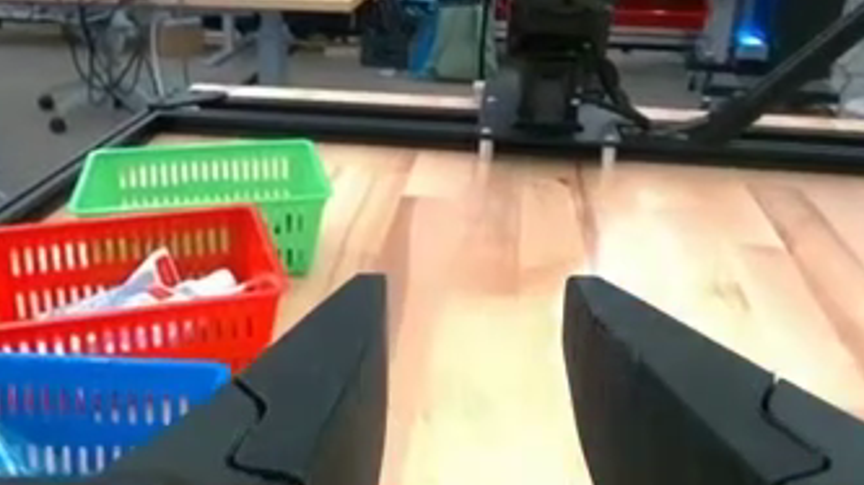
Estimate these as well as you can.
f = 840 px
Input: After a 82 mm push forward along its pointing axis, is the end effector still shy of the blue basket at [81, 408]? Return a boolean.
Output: true
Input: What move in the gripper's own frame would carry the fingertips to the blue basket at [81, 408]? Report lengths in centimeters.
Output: left: 14.1 cm; down: 14.9 cm; forward: 18.8 cm
